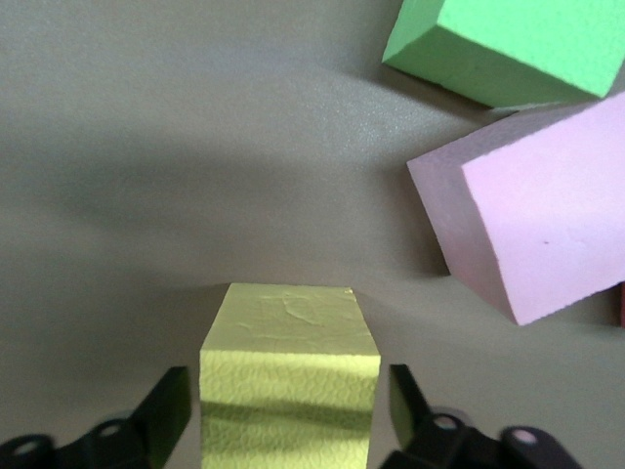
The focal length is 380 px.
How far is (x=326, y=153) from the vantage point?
170 mm

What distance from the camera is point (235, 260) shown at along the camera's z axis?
0.584ft

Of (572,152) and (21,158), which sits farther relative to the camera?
(21,158)

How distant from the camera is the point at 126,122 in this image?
161 mm

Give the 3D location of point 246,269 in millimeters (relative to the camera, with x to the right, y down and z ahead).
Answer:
(-32, 16, 179)

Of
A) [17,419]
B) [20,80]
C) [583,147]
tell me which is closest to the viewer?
[583,147]

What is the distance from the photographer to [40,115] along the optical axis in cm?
15.8

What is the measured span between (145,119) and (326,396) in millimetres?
133

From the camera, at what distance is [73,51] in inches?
6.05

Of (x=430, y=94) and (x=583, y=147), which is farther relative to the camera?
(x=430, y=94)

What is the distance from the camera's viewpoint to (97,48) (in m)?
0.154

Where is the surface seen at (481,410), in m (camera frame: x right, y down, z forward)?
(0.092, 0.097, 0.207)

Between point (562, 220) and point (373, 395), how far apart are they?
0.086 m

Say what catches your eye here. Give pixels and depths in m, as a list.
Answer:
- yellow block (288, 338): 0.131 m

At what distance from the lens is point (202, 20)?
0.506 feet

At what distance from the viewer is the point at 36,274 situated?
0.568 ft

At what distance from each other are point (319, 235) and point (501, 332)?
0.360ft

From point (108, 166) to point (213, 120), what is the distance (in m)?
0.050
